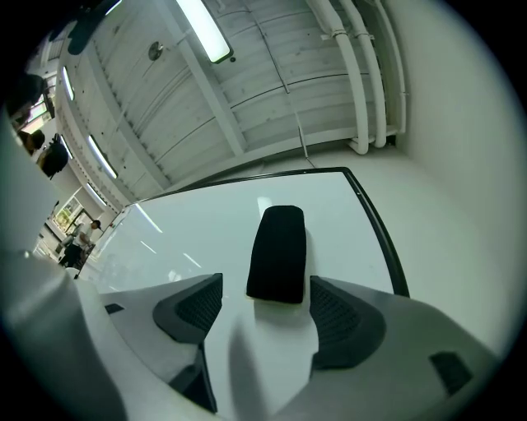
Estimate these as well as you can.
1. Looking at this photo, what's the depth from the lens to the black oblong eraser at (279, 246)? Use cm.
~12.7 cm
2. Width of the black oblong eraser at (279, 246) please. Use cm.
~5.6 cm
